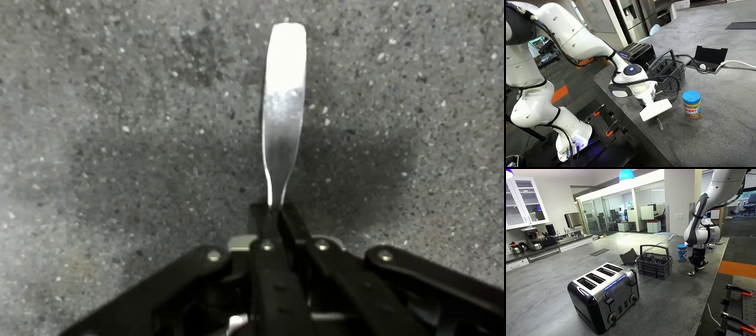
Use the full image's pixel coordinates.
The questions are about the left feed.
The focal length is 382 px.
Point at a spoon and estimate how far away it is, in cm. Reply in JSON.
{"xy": [284, 104], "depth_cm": 15.4}
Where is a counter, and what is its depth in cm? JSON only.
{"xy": [22, 181], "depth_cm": 17.5}
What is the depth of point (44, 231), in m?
0.184
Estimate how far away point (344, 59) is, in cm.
15.0
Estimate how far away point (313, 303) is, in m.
0.126
